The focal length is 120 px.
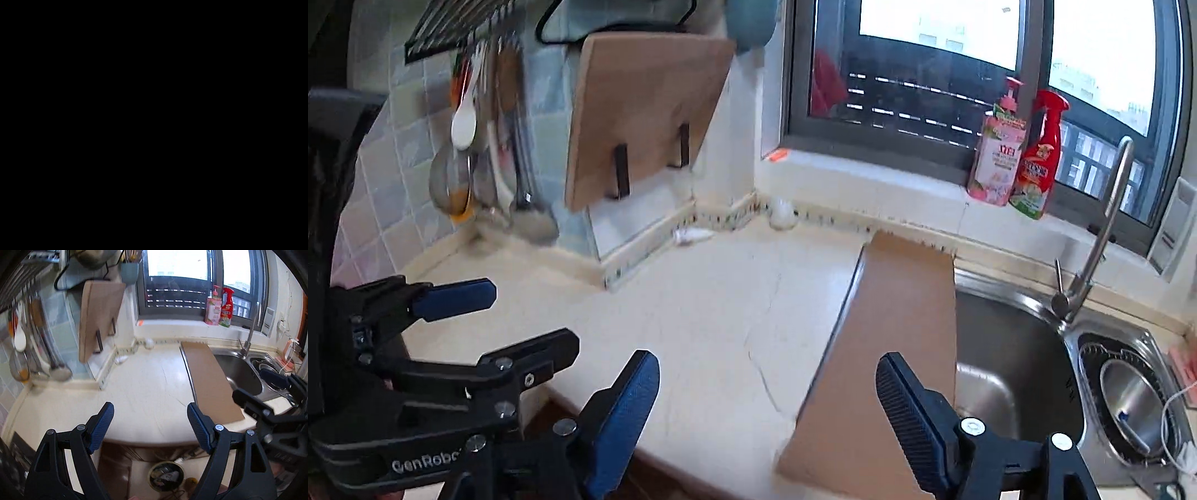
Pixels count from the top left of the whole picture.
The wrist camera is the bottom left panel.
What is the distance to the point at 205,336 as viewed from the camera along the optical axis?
0.747 meters

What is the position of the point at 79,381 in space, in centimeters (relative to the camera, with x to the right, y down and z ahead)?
(-33.1, 4.1, 47.7)

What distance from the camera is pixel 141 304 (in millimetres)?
805

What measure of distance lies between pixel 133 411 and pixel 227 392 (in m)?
0.397

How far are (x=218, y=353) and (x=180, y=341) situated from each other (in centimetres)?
26.9

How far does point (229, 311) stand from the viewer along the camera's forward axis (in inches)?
25.43

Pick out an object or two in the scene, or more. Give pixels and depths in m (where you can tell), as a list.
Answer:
- crumpled white scrap [121, 359]: 0.649 m
- steel sink [240, 373]: 0.693 m
- wooden board [100, 319]: 0.346 m
- brown board [209, 382]: 0.479 m
- cream countertop [150, 380]: 0.516 m
- round bin [166, 476]

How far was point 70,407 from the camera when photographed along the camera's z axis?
423mm

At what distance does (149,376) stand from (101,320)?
1.025ft

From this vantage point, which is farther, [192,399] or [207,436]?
[192,399]

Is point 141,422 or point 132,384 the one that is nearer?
point 141,422

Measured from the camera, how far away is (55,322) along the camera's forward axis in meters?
0.298

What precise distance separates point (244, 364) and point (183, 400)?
0.598 m

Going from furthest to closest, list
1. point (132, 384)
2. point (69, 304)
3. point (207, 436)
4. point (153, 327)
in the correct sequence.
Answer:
point (153, 327) → point (132, 384) → point (69, 304) → point (207, 436)

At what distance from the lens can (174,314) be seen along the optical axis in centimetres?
83.8

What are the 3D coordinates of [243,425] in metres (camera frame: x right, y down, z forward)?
(0.348, 0.199, 0.314)

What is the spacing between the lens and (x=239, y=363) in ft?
2.247

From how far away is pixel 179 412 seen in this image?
0.391 meters
